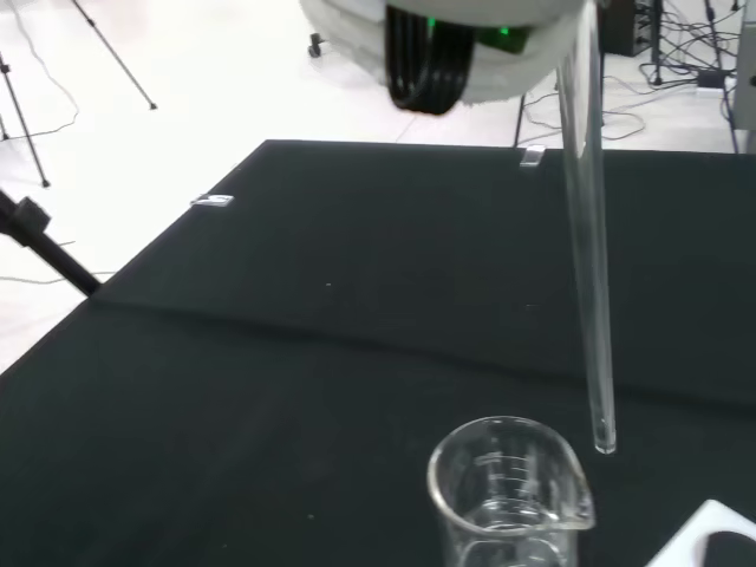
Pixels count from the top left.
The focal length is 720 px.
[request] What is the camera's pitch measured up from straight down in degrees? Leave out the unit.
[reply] 54
